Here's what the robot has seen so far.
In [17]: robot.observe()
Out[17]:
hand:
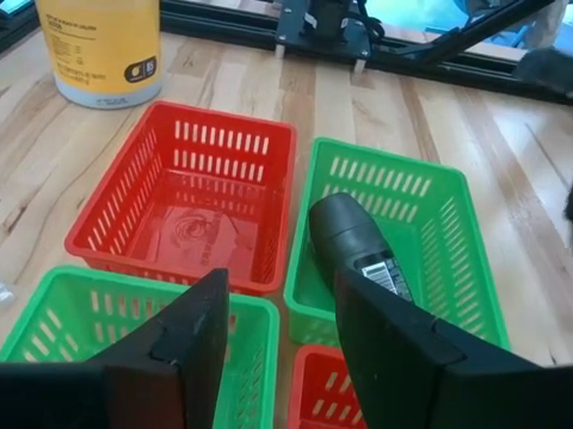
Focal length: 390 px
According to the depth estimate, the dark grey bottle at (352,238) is 251 mm from the camera.
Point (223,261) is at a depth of 268 mm.
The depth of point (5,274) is 228 mm.
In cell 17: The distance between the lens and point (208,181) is 317 mm.
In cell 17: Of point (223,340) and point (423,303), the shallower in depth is point (223,340).
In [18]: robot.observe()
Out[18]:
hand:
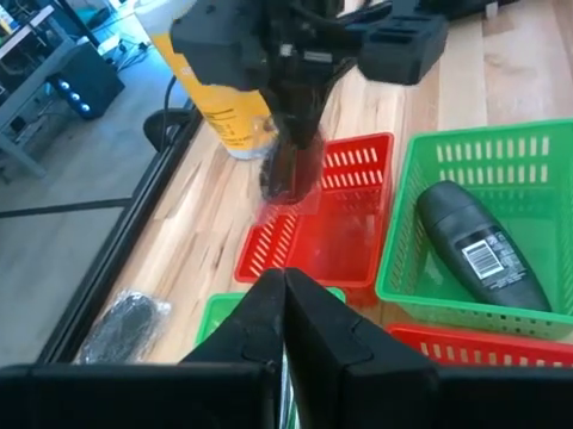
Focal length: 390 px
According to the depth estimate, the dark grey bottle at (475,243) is 270 mm from the camera.
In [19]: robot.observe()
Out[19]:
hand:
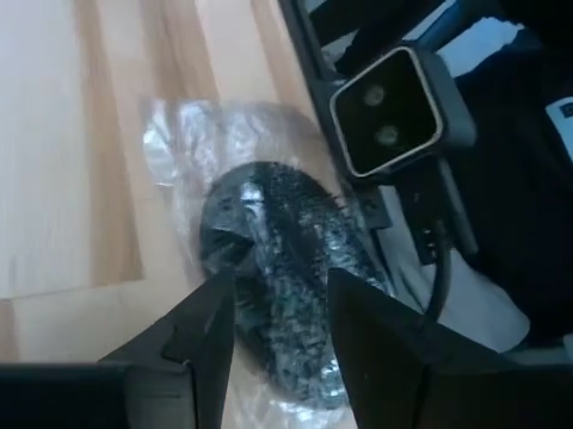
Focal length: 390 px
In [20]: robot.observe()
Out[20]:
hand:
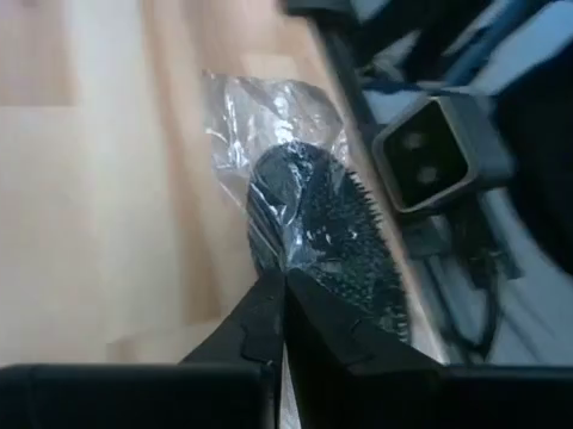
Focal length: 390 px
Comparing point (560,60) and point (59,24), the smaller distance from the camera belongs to point (59,24).
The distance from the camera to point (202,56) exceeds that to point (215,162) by 26 mm.
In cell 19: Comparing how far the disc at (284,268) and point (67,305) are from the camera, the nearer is point (67,305).
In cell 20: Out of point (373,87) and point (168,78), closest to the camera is point (168,78).
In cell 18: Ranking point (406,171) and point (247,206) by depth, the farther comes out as point (247,206).
